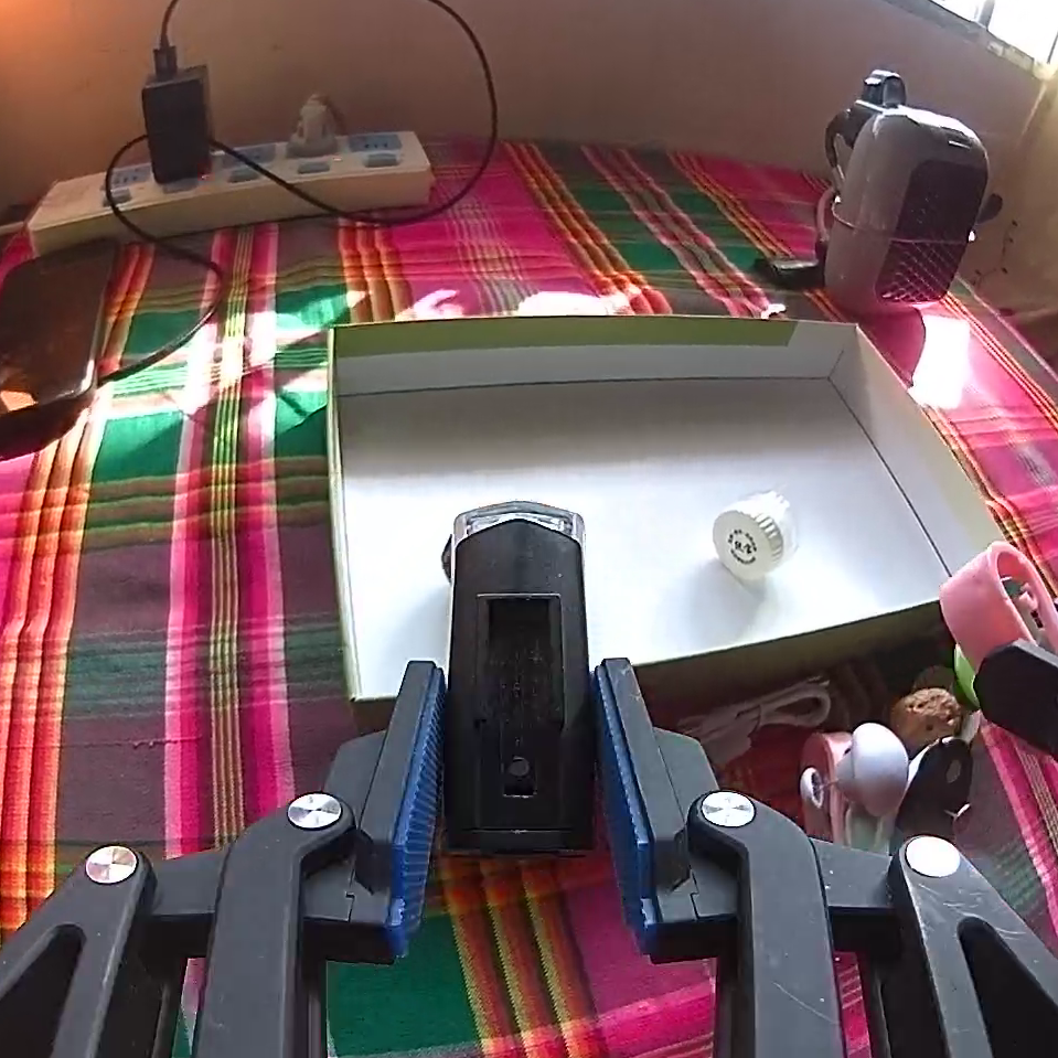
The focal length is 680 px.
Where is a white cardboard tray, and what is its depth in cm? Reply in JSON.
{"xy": [627, 409], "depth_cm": 27.8}
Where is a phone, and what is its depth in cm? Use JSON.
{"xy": [36, 354], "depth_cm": 25.1}
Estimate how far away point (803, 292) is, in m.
0.380
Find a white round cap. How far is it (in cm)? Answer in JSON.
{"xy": [756, 533], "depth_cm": 21.5}
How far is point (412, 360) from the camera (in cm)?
25.8
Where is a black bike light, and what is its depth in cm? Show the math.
Location: (516, 674)
Edges: (448, 680), (589, 677)
Apparent size = √((589 - 448)² + (680 - 677)²) = 141 px
Physical size ≈ 2.4 cm
Distance from the camera = focal length · physical size / apparent size = 680 · 2.4 / 141 = 11.6 cm
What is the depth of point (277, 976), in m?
0.051
